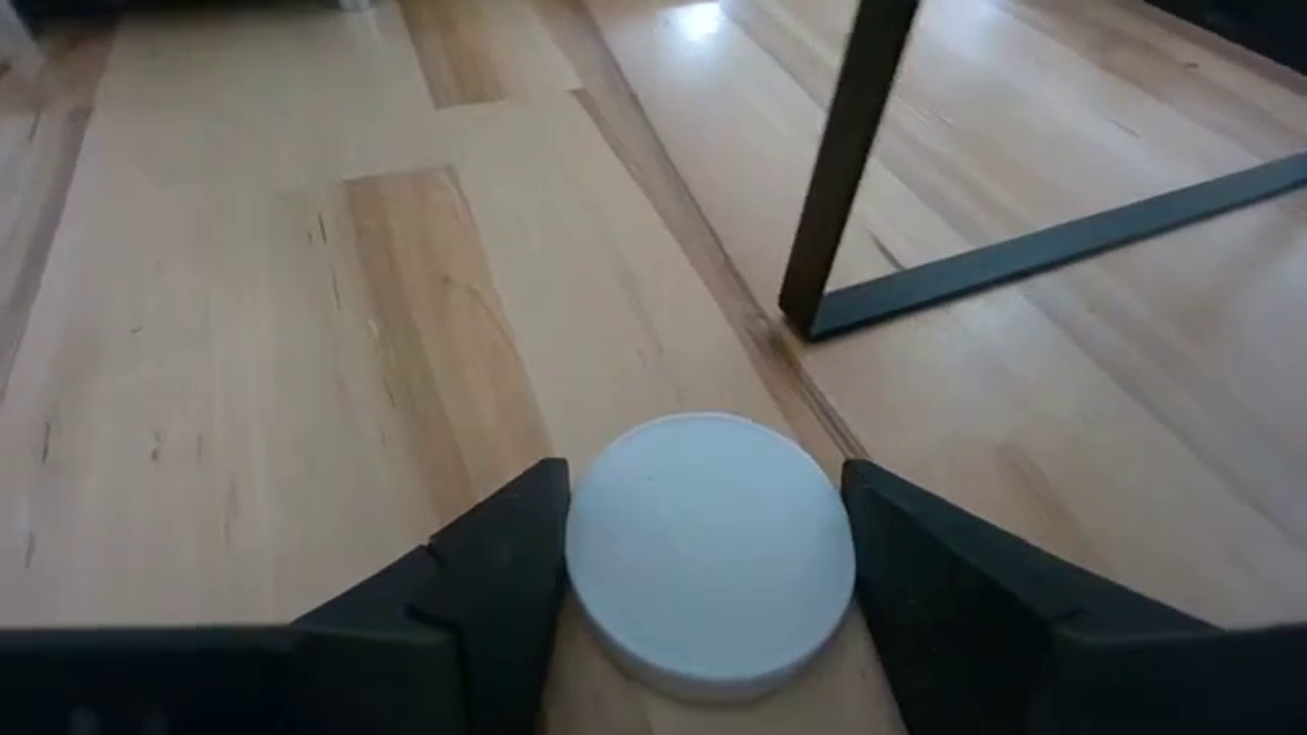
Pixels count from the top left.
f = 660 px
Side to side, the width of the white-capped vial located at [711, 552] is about 1.5 inches.
